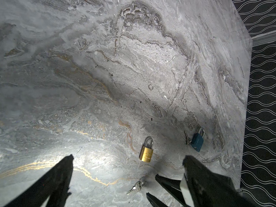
Say whether the key at pixel (137, 186) is located less than 0.2 m from the camera that shot this. Return a boolean.
Answer: false
How much distance separates the camera from point (199, 114)?
Answer: about 0.364 m
Let me know the depth of the blue padlock at pixel (197, 140).
Answer: about 0.338 m
How far back from the lens is point (150, 169)?
Answer: about 0.255 m
Point (210, 158) — depth?
Answer: about 0.413 m
